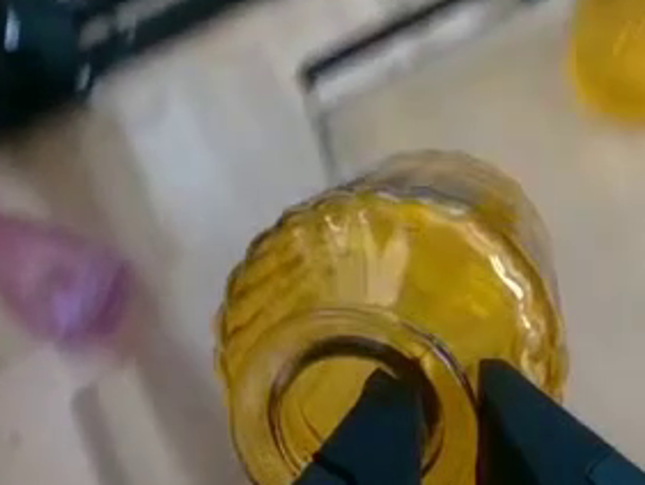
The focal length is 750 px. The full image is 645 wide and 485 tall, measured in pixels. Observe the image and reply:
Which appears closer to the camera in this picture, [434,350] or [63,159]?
[434,350]

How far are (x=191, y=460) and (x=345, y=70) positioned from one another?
0.948ft

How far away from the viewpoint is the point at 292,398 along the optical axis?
0.108 meters

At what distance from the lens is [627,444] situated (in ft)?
0.870

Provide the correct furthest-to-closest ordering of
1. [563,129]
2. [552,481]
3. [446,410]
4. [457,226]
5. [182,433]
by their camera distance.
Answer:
[182,433] > [563,129] > [457,226] > [446,410] > [552,481]

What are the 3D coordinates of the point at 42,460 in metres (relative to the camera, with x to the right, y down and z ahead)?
(-0.169, 0.133, 0.456)

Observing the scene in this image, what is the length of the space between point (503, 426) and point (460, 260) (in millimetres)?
37

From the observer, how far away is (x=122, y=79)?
22.64 inches

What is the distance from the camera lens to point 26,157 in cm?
55.7

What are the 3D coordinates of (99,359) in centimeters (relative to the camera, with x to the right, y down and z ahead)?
(-14.1, 7.5, 47.8)

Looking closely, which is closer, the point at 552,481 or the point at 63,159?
the point at 552,481

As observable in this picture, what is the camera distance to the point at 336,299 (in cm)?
11.0

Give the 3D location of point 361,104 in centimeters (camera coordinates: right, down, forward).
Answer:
(1.9, -6.4, 35.0)

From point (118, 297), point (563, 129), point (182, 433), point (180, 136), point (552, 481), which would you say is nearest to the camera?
point (552, 481)

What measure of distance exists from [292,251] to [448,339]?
28 millimetres

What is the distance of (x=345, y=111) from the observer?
1.146 feet

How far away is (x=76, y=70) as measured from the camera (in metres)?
0.549

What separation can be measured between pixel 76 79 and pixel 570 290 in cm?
40.0

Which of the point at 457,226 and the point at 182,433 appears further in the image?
the point at 182,433

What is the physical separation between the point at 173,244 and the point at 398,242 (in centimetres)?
40.7

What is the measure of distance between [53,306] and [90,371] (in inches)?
1.89

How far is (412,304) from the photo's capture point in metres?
0.110

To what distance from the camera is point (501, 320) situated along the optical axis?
0.113 meters
